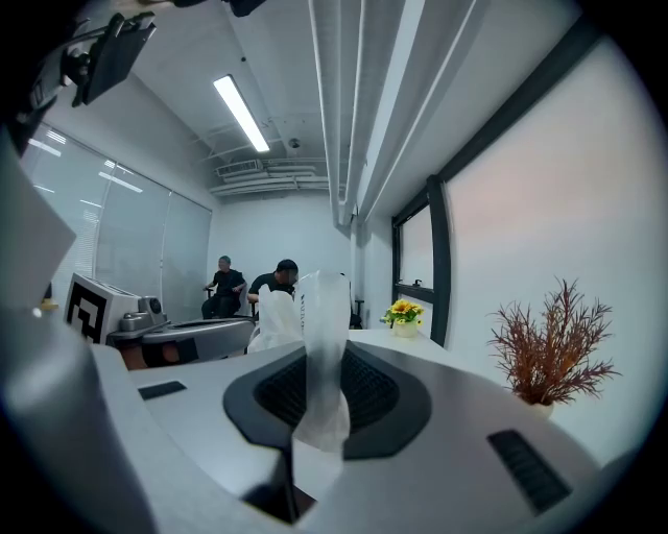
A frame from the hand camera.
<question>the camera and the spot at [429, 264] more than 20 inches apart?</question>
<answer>yes</answer>
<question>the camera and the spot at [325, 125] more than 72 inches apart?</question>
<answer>no</answer>
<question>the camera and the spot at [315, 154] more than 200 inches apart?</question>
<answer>no</answer>
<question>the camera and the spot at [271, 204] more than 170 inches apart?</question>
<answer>no</answer>
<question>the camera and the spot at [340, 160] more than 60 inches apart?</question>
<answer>yes</answer>
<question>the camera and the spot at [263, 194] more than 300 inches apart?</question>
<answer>no</answer>
